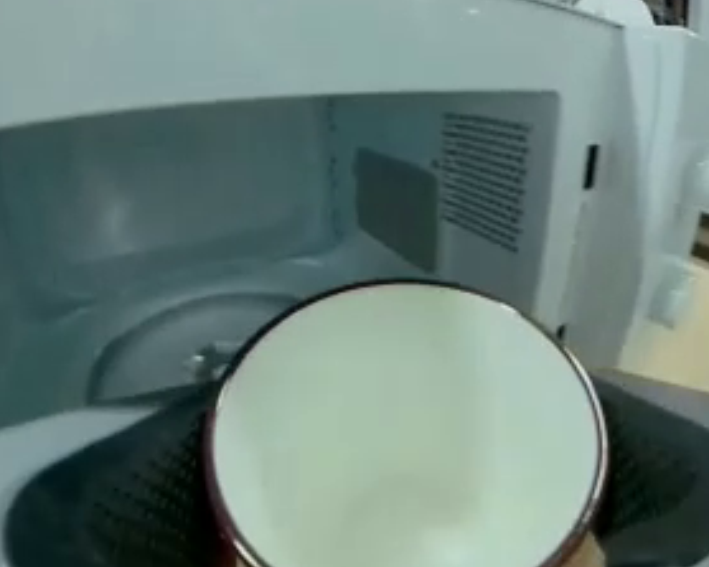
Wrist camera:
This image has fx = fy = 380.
- the spot at pixel (x=125, y=179) or the spot at pixel (x=496, y=308) nearer camera: The spot at pixel (x=496, y=308).
- point-to-point distance the spot at pixel (x=69, y=19)–the spot at pixel (x=468, y=214): 7.4 inches.
- the spot at pixel (x=466, y=49) observed depth: 3.8 inches.
